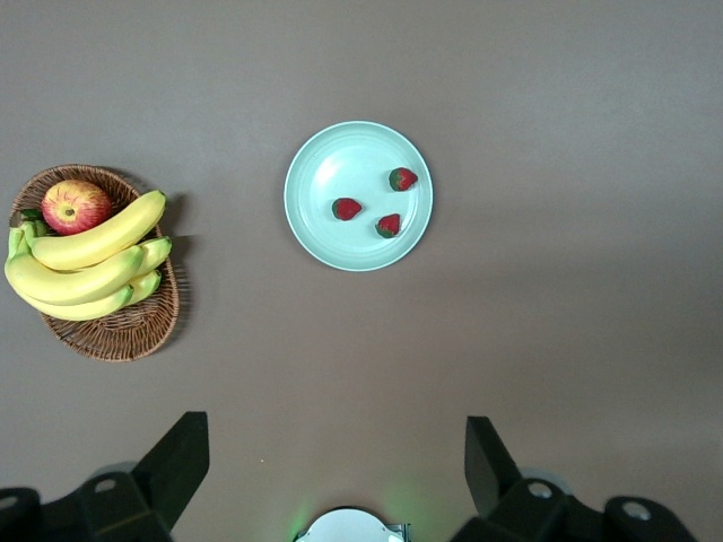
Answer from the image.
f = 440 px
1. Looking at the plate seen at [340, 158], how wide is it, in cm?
I'd put it at 19.9 cm.
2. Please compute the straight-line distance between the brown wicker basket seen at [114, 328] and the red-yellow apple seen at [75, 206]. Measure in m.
~0.195 m
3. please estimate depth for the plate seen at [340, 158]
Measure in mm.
Estimated at 593 mm.
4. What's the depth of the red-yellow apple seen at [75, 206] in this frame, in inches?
Approximately 21.3 in.
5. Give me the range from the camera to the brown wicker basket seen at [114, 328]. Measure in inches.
That's 25.4 in.
